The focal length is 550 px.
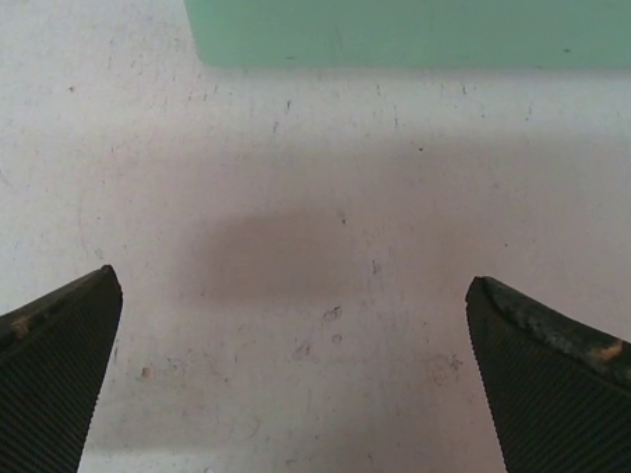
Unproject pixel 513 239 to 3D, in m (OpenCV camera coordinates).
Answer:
(0.069, 0.001, 0.195)

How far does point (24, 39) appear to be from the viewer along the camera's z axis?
222 mm

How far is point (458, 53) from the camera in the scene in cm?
20.5

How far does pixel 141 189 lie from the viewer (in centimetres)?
19.8

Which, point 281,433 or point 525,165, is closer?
point 281,433

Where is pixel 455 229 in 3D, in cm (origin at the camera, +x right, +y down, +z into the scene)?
(4.9, -0.3, 19.6)

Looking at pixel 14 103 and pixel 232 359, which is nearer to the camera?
pixel 232 359

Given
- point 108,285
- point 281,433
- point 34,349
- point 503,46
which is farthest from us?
point 503,46

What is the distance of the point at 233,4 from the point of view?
18.3 centimetres

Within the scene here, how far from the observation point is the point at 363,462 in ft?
0.546

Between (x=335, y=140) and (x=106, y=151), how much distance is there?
86 millimetres

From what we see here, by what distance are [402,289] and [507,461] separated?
0.234 ft

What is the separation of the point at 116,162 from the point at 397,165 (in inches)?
4.09

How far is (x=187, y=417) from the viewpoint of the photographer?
0.556ft

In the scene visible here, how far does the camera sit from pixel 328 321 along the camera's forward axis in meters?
0.182

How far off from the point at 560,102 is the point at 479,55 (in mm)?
39

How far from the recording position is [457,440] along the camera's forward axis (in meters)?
0.170

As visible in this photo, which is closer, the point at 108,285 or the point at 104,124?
the point at 108,285

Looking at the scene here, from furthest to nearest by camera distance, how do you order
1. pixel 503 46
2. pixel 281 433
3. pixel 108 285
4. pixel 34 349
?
pixel 503 46 > pixel 281 433 > pixel 108 285 > pixel 34 349

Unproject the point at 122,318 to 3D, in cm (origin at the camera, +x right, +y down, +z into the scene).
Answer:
(-6.4, 2.7, 18.0)

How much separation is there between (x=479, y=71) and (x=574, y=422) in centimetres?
16.1

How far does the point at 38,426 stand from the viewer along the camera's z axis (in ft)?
0.341
